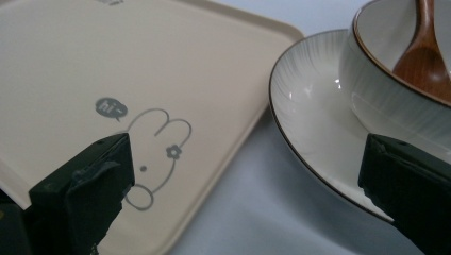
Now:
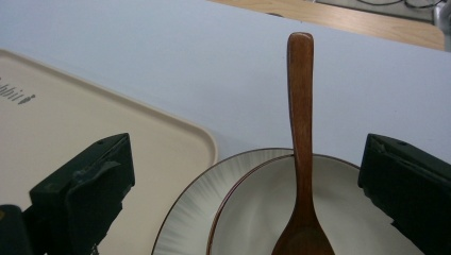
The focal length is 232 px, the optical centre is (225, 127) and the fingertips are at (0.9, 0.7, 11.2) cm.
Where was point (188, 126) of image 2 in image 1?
[272, 25]
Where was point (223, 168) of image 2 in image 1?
[318, 41]
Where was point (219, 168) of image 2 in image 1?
[313, 41]
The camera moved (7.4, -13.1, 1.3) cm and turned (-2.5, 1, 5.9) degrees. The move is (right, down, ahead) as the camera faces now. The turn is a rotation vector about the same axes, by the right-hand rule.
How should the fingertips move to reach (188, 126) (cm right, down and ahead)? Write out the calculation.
In image 1: (272, 25)
Lens distortion: small
Without the rotation = (272, 25) rotated by (2.5, -1, -5.9) degrees = (257, 9)
Shift in y = 9 - 126 = -117 px
Pixels from centre = 9 - 127 = -118 px
Depth = (focal length × move down - pixels from centre × move ahead) / shift = (232 × (-13.1) - (-118) × 1.3) / (-117) = (-3039.2 - (-153.4)) / (-117) = -2885.8 / (-117) = 24.7 cm
Right of the camera = (x - centre x) × depth / focal length = (188 - 225) × 24.7 / 232 = -3.9 cm
Down from the camera = (y - centre y) × depth / focal length = (126 - 127) × 24.7 / 232 = -0.1 cm
From the fingertips = (right, down, depth) - fingertips = (-3.9, -0.1, 24.7) - (0.9, 0.7, 11.2) = (-4.8, -0.8, 13.5) cm
Between the fingers? no
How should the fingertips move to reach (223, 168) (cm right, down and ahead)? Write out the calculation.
In image 1: (318, 41)
Lens distortion: small
Without the rotation = (318, 41) rotated by (2.5, -1, -5.9) degrees = (305, 21)
Shift in y = 21 - 168 = -147 px
Pixels from centre = 21 - 127 = -106 px
Depth = (focal length × move down - pixels from centre × move ahead) / shift = (232 × (-13.1) - (-106) × 1.3) / (-147) = (-3039.2 - (-137.8)) / (-147) = -2901.4 / (-147) = 19.7 cm
Right of the camera = (x - centre x) × depth / focal length = (223 - 225) × 19.7 / 232 = -0.2 cm
Down from the camera = (y - centre y) × depth / focal length = (168 - 127) × 19.7 / 232 = 3.5 cm
From the fingertips = (right, down, depth) - fingertips = (-0.2, 3.5, 19.7) - (0.9, 0.7, 11.2) = (-1.1, 2.8, 8.5) cm
Between the fingers? no
